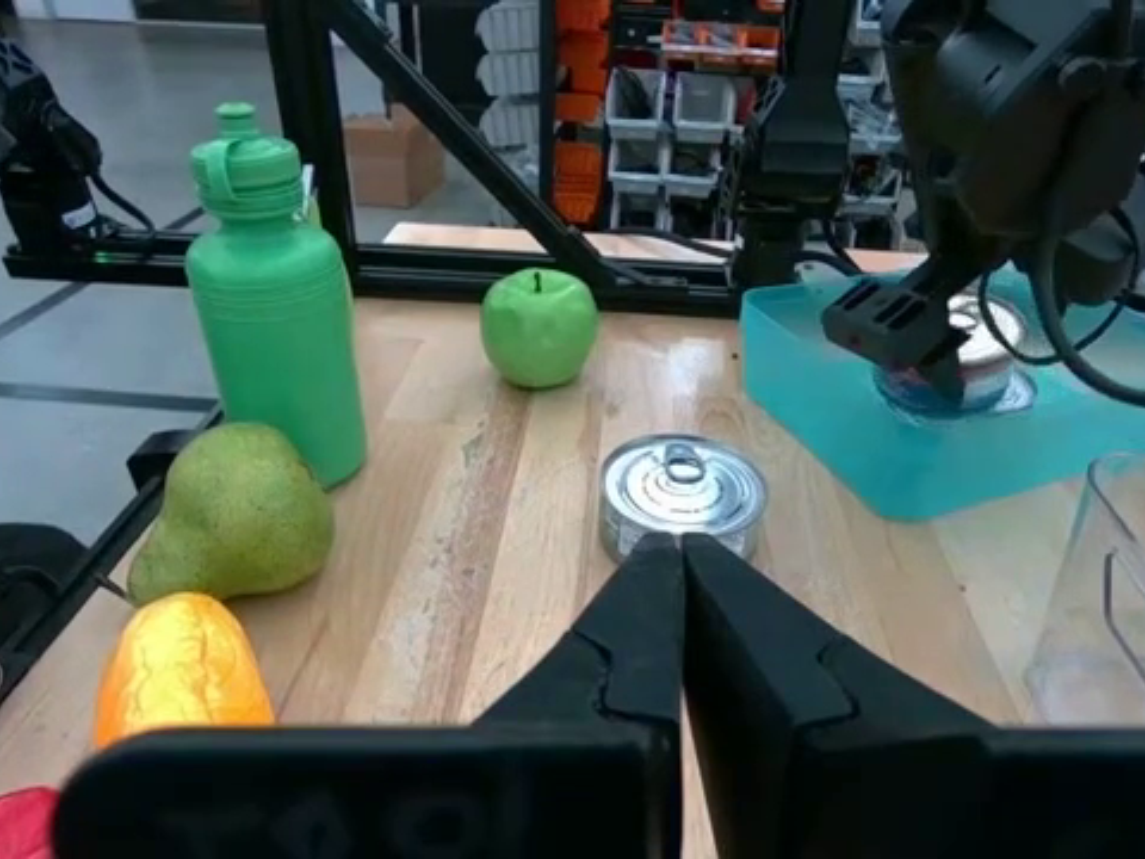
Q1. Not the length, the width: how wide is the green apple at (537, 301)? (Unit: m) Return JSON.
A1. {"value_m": 0.077}

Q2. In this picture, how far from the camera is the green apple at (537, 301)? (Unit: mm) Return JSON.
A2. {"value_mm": 498}

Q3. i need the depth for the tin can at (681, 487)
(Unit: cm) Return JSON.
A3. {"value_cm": 39.3}

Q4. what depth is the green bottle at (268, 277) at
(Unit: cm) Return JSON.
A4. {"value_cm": 36.1}

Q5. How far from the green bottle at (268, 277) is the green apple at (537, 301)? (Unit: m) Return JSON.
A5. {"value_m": 0.180}

